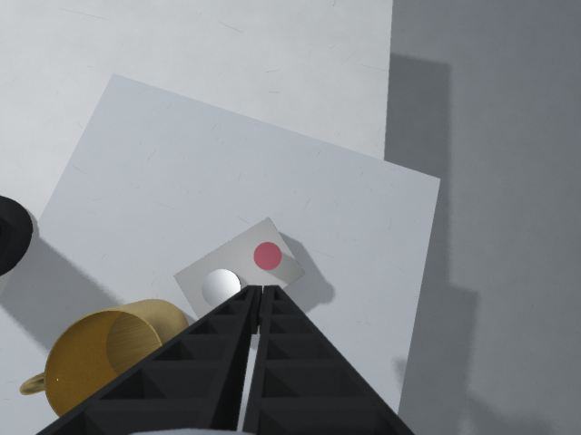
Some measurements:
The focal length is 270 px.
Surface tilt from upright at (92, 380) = 0 degrees
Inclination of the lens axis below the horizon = 78 degrees
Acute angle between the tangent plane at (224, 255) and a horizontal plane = 0 degrees
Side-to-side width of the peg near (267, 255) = 2.3cm
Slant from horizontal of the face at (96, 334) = 90 degrees
